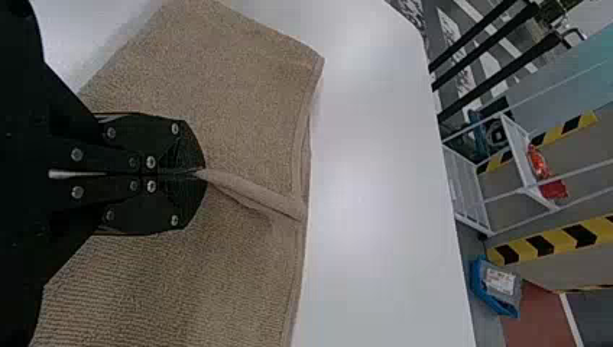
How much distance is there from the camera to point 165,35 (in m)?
0.284

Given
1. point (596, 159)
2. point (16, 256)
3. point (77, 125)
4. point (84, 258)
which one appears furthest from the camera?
point (596, 159)

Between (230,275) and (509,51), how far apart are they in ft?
18.850

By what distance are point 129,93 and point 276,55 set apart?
0.537ft

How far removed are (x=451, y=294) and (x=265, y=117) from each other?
0.283 m

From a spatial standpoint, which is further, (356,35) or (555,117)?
(555,117)

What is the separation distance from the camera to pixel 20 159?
9.8cm

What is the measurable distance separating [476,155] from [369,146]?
2362mm

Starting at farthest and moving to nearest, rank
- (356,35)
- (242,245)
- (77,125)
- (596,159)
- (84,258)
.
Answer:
1. (596,159)
2. (356,35)
3. (242,245)
4. (84,258)
5. (77,125)

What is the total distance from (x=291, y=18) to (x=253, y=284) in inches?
14.24

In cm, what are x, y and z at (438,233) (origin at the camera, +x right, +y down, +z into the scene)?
(16.0, 7.7, 39.3)

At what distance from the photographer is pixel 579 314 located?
232.1 cm

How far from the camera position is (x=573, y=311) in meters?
2.290

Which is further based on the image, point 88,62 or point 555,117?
point 555,117

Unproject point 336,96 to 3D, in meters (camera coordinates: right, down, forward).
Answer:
(0.032, -0.099, 0.408)

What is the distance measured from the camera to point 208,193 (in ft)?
0.771

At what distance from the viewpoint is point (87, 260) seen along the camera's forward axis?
17.8 cm

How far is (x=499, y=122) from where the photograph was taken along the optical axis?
7.723 ft

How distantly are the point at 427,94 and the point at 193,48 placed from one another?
1.389 ft

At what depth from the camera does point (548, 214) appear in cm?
175.4

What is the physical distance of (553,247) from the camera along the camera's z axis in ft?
5.622

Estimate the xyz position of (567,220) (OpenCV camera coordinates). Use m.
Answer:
(1.380, 0.261, 1.674)

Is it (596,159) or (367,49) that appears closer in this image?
(367,49)
